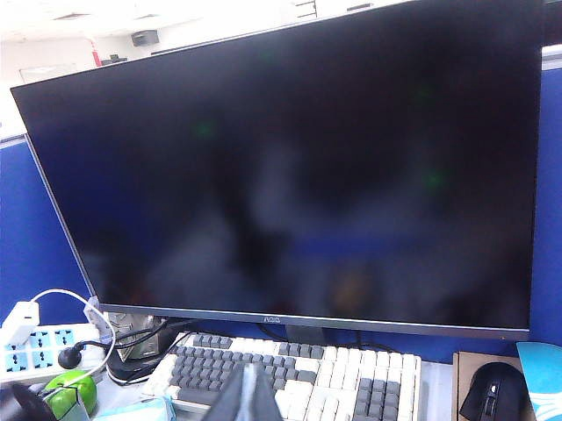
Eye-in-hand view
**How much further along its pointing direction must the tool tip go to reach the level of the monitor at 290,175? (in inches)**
Roughly 13 inches ahead of the tips.

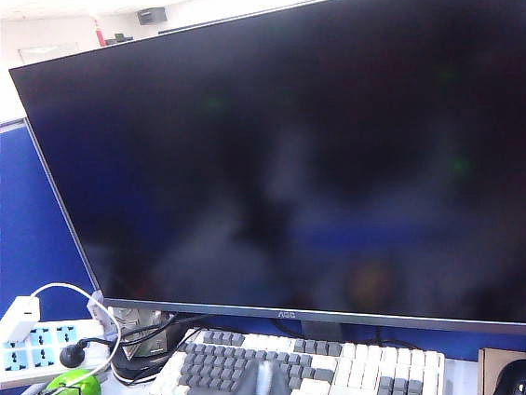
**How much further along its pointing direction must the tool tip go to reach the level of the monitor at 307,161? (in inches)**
Roughly 13 inches ahead of the tips.

